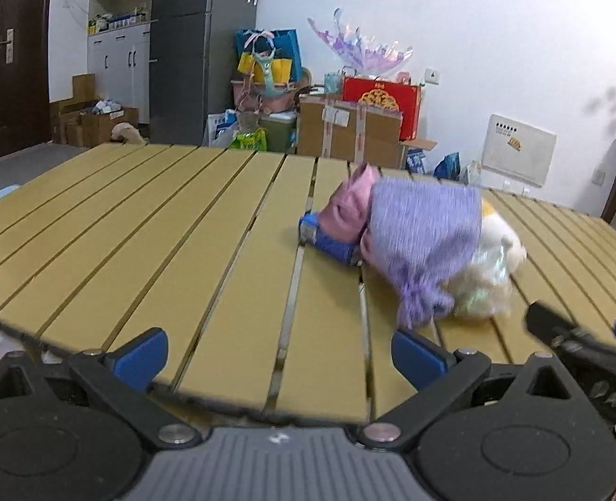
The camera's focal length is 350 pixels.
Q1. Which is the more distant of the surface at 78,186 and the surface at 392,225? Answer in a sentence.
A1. I'd go with the surface at 78,186.

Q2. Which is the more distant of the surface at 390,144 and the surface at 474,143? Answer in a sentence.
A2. I'd go with the surface at 474,143.

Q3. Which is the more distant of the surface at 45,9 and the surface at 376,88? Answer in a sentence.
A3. I'd go with the surface at 45,9.

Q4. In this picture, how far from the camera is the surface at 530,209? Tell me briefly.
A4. Looks like 1.9 feet.

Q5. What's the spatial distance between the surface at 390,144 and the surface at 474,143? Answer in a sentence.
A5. It's about 2.4 feet.

